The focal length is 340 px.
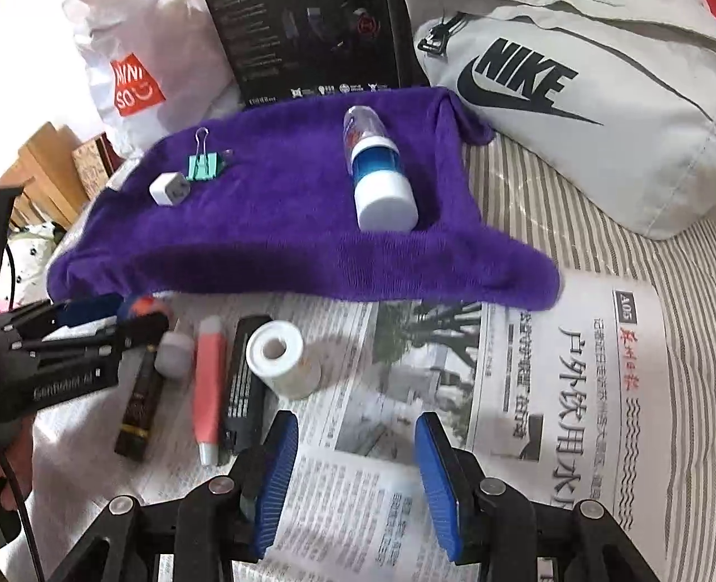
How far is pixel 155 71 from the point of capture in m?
0.288

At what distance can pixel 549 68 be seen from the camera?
181 millimetres

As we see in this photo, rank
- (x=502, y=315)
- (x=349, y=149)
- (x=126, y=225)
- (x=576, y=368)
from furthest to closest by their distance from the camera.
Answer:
(x=126, y=225) → (x=349, y=149) → (x=502, y=315) → (x=576, y=368)

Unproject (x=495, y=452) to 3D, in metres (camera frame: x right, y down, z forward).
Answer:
(0.063, 0.071, 0.132)

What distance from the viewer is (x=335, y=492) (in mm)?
134

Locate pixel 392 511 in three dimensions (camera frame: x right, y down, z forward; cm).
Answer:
(1.5, 9.4, 12.5)

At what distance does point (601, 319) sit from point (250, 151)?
0.334m

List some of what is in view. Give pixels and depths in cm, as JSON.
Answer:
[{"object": "white tape roll", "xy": [281, 359], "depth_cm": 14.8}, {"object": "pink tube", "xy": [209, 384], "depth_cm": 16.6}]

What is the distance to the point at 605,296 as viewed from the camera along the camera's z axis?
0.523 feet

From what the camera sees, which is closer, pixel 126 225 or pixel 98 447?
pixel 98 447

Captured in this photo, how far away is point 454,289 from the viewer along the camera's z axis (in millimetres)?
178

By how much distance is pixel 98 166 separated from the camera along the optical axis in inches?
24.58

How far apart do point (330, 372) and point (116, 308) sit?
7.15 inches

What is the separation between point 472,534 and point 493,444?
87 mm

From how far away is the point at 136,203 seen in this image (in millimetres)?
299

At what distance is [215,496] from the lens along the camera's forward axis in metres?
0.063

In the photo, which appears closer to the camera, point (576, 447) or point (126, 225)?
point (576, 447)

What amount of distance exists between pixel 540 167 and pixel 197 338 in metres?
0.289
